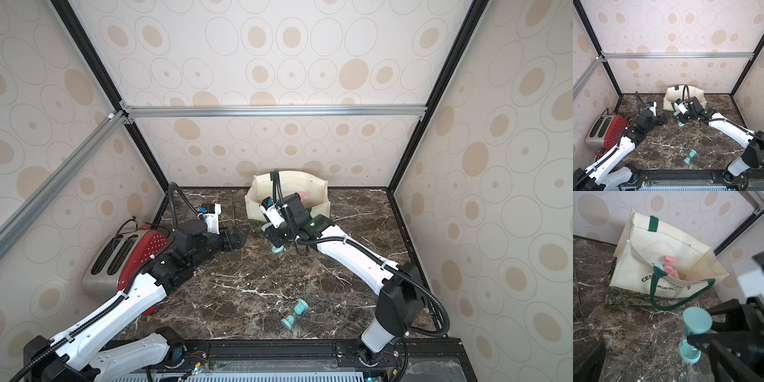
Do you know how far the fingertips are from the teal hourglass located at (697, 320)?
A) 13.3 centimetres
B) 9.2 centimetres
B)
